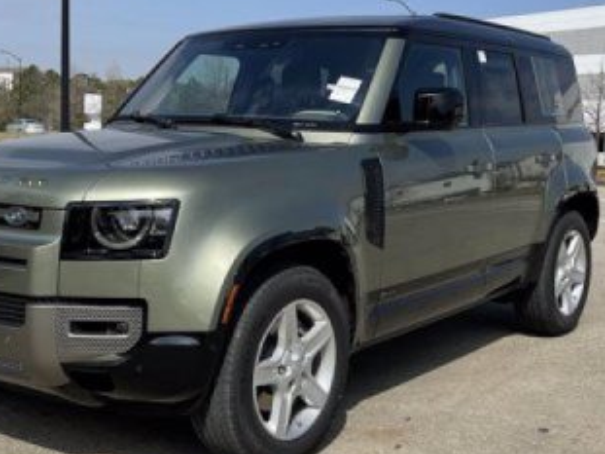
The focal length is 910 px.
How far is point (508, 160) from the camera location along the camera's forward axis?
5.45 metres

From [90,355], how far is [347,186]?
1.40 meters

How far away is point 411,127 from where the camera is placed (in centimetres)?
443

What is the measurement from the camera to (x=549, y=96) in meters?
6.29

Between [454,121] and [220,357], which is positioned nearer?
[220,357]

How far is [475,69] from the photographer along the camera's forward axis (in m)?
5.33

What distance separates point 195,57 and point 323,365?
2056mm

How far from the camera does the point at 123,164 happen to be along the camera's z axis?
3.47 m

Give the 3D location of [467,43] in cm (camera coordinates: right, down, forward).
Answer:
(94, -104, 527)

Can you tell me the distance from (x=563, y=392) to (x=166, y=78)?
2797mm

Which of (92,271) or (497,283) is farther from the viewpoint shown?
(497,283)

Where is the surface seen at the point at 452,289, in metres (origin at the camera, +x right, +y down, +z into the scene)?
(0.81, 0.34, 5.00)

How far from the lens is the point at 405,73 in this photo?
15.0 ft

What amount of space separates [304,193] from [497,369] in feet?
7.20

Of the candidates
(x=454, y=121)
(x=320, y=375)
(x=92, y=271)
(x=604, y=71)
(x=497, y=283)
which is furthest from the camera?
(x=604, y=71)

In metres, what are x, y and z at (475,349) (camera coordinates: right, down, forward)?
(1.11, 0.79, 5.91)

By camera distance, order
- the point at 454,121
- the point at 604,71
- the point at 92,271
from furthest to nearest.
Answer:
the point at 604,71 → the point at 454,121 → the point at 92,271

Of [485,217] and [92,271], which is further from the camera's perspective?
[485,217]

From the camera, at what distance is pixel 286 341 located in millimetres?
3769

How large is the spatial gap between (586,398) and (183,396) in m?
2.49

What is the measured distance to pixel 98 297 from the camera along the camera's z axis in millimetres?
3325

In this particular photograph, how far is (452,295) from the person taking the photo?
16.4 ft

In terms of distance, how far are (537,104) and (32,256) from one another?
3.85 metres
